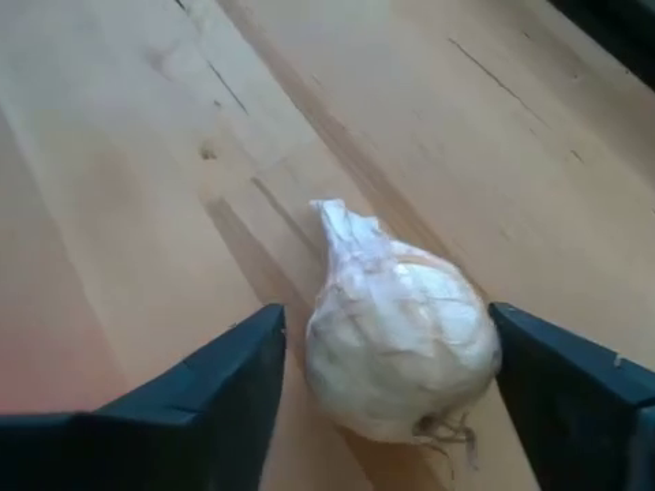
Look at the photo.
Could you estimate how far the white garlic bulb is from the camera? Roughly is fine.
8 cm
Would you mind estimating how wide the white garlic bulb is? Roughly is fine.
4 cm
